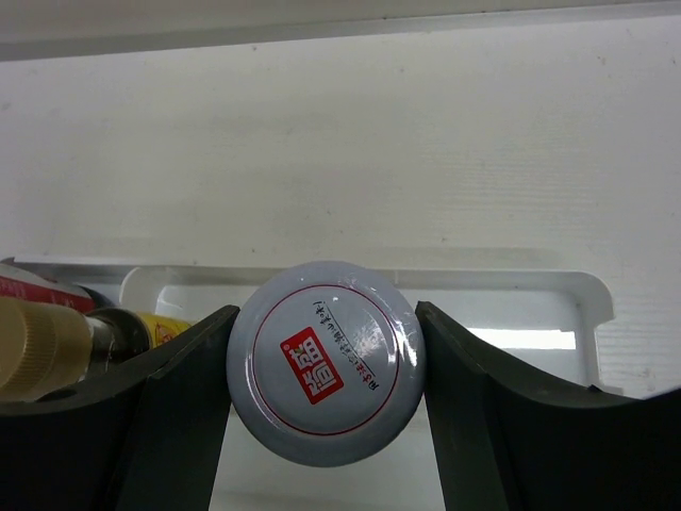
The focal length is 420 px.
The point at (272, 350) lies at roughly 0.115 m from the camera.
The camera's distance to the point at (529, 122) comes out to 0.276 m.
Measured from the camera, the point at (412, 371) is 0.114 m away.
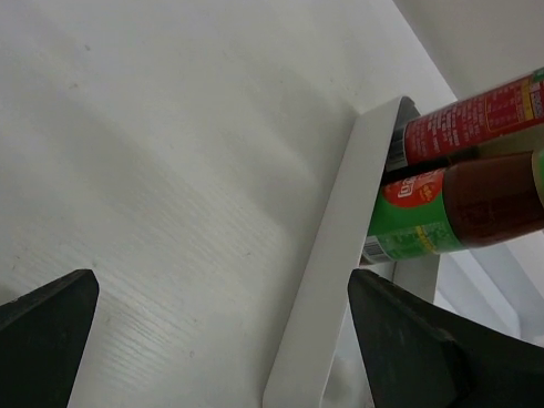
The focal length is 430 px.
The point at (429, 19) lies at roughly 0.537 m from the camera.
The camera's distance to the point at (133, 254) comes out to 0.204 m.
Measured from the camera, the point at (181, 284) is 0.219 m away.
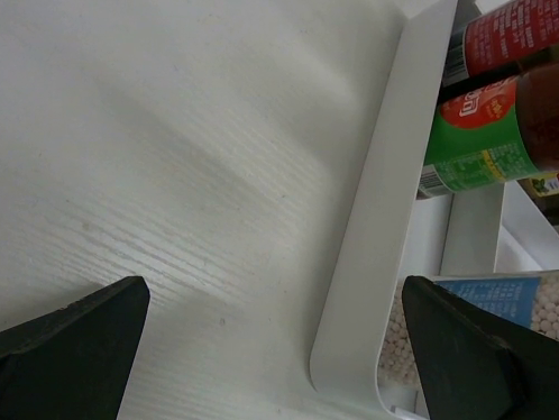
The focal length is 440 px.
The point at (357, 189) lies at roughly 0.251 m from the camera.
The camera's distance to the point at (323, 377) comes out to 0.200 m.
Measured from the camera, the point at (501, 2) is 0.442 m away.
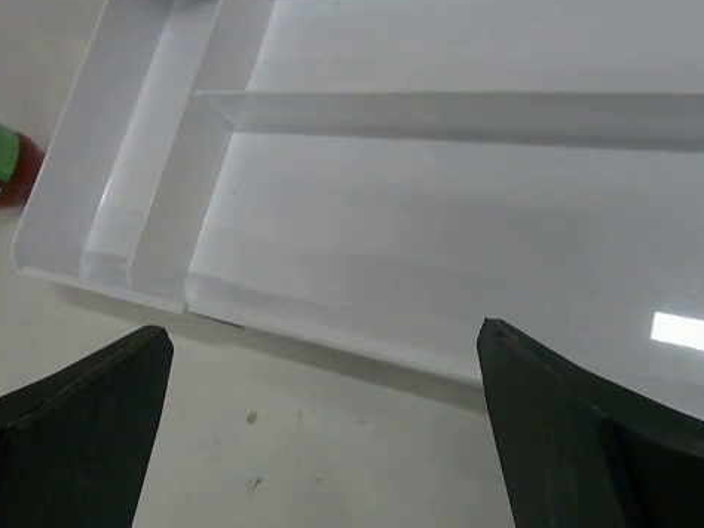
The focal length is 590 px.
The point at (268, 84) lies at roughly 0.306 m from the camera.
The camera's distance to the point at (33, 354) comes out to 0.337 m.
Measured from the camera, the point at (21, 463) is 0.081 m away.
